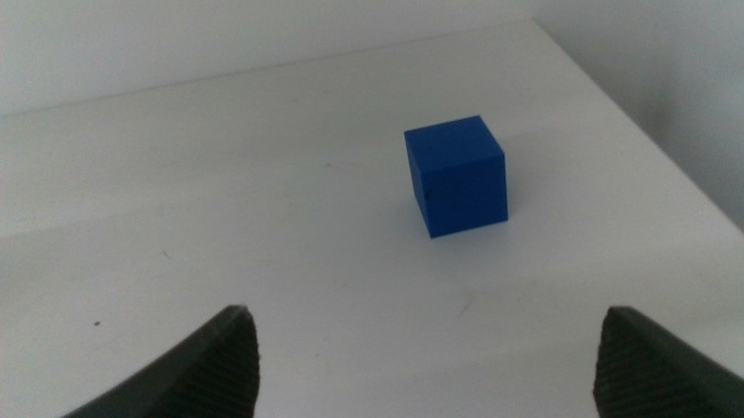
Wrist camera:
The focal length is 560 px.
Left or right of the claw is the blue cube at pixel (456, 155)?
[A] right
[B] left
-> A
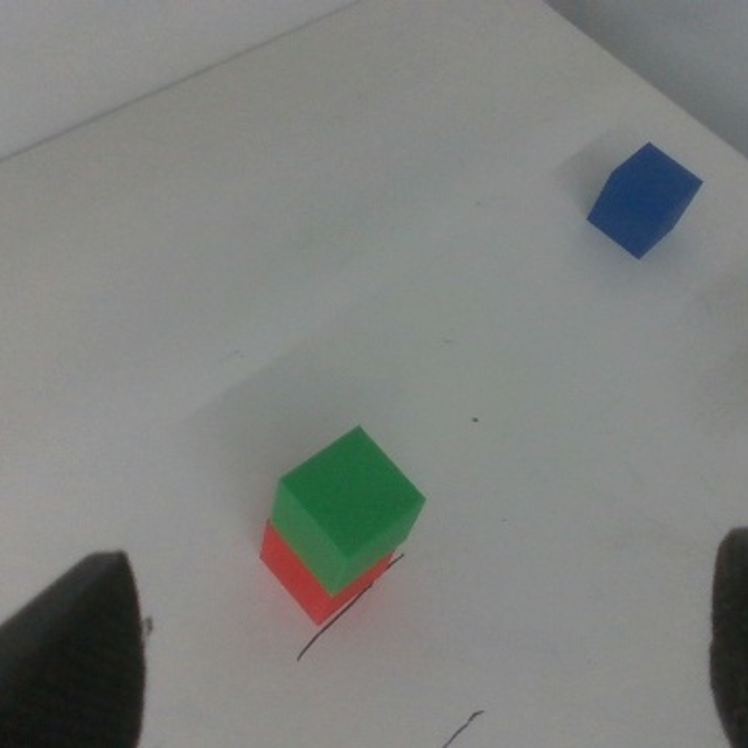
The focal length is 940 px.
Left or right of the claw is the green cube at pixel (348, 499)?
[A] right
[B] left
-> B
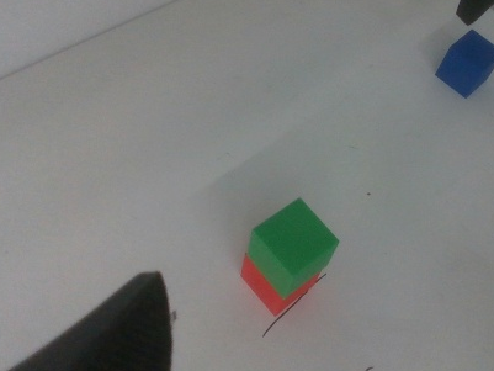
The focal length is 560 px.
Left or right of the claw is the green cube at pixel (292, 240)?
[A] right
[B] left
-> B
